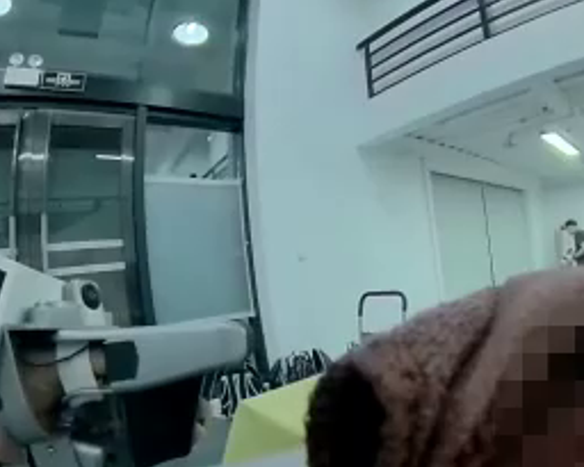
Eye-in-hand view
I'd like to know the distance between the point at (247, 76) and the point at (309, 295). [m] Roughly is fine.
Answer:
roughly 2.2 meters
Camera-to-point at (295, 212) range? [m] Roughly is fine.
Answer:
roughly 3.4 meters
Any idea how far the point at (461, 12) is from the point at (295, 212)? [m] Roughly is fine.
Answer:
roughly 2.5 meters
Less than 4 meters between the lens and the point at (183, 203)?
Answer:
yes
Tell me how far into the scene the point at (382, 67) sits, measured from the camera. [m] Roughly is fine.
Answer:
roughly 3.7 meters
Find the distance between the point at (461, 12) and the camera. [m] Roughly is fine.
Answer:
roughly 2.8 meters
What distance separates the point at (284, 23) from the camera? [m] Roughly is fine.
Answer:
roughly 3.5 meters
How far away from the viewer does the point at (309, 295) sit? [m] Roughly is fine.
Answer:
roughly 3.4 meters
